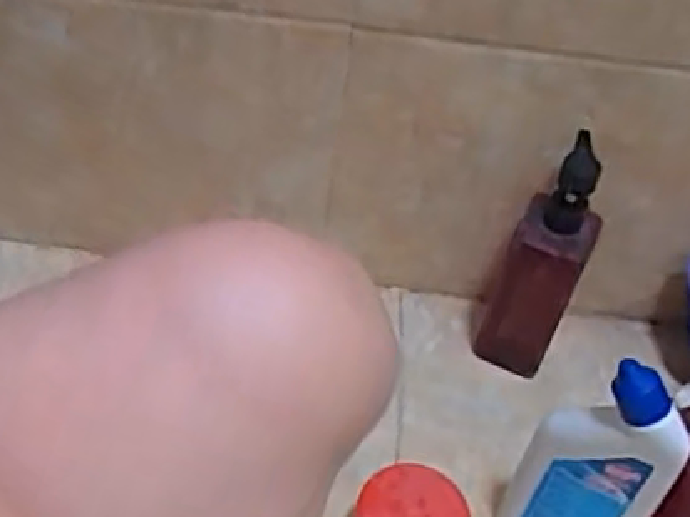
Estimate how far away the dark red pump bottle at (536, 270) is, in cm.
70.9
